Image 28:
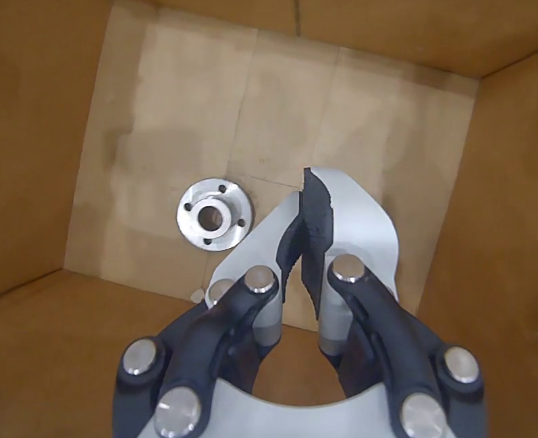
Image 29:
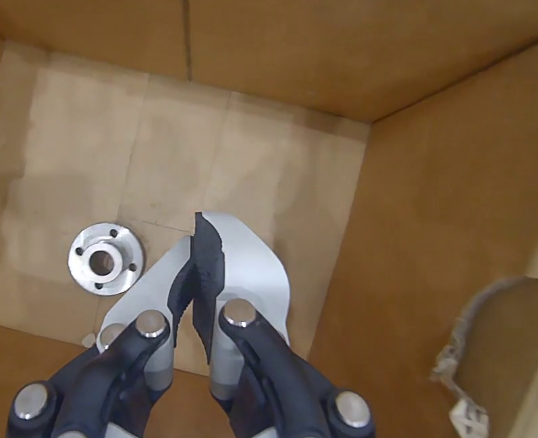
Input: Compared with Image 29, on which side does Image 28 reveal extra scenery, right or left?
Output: Left.
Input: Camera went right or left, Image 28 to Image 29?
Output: Right.
